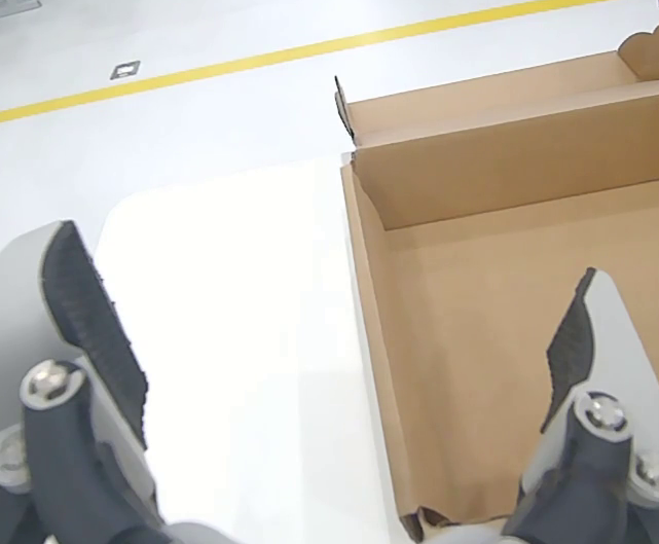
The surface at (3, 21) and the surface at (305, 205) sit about 299.2 cm from each other.
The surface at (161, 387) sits 31.3 cm from the camera.
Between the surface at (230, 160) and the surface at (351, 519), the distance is 133.3 cm.
